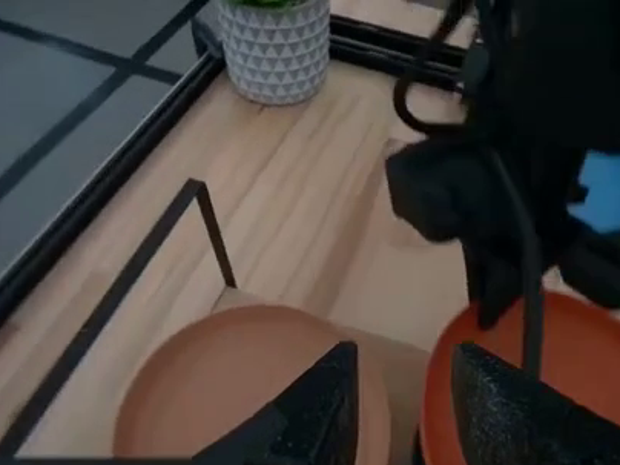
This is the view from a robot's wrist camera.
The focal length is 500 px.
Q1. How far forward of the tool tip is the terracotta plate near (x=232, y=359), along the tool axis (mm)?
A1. 247 millimetres.

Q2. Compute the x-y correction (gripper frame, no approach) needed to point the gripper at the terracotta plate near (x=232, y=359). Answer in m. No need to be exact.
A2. You'd move 0.12 metres to the left and 0.14 metres down.

